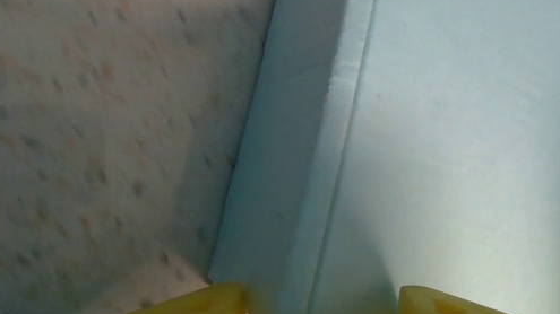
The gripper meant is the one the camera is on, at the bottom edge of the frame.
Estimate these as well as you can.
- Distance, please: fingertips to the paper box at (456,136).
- 2.0 inches
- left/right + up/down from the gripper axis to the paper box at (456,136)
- right 1.3 inches, up 1.0 inches
